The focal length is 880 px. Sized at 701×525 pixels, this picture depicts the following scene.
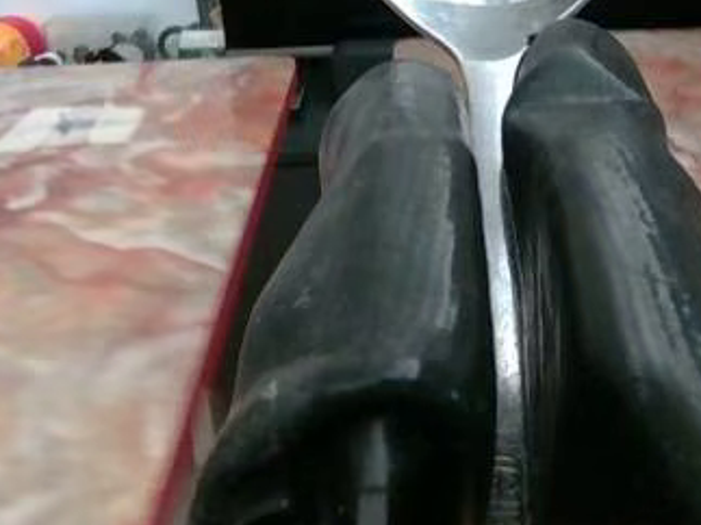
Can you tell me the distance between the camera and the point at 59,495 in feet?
1.050

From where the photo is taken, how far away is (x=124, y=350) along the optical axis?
1.305 ft

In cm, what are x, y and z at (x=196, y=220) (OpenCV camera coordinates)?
(-8.6, -2.5, 51.1)

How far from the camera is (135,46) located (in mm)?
1155

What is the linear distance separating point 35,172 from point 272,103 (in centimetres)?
19.3

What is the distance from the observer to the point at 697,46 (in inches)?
32.95

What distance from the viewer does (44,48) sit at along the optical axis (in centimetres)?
115.5

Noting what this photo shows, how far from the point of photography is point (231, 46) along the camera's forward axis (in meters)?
1.087

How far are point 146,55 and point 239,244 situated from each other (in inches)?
29.16

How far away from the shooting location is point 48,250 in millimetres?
486

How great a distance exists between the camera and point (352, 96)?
0.086m

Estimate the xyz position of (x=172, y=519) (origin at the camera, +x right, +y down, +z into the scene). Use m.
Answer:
(-0.058, 0.084, 0.309)

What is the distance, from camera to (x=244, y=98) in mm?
721

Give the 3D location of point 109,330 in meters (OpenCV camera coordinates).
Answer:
(-0.107, 0.030, 0.414)
